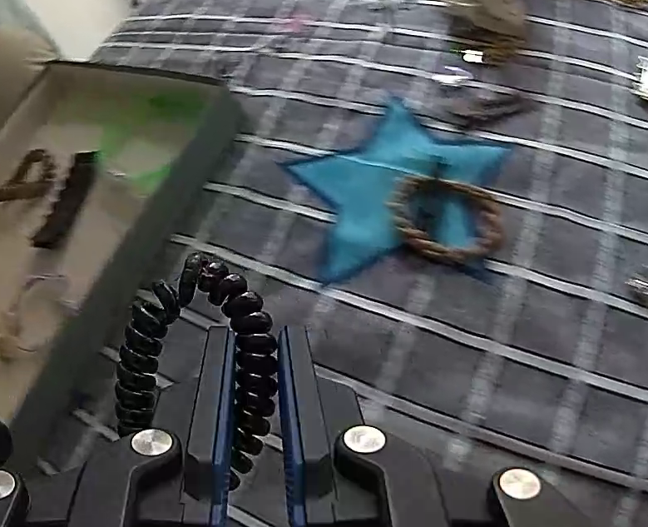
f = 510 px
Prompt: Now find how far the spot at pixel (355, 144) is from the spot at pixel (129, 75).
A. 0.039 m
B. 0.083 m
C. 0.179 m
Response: C

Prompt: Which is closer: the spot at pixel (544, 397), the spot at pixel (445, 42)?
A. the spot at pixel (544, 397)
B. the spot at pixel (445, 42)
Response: A

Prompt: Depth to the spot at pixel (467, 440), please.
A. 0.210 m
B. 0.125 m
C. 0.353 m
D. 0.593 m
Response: A

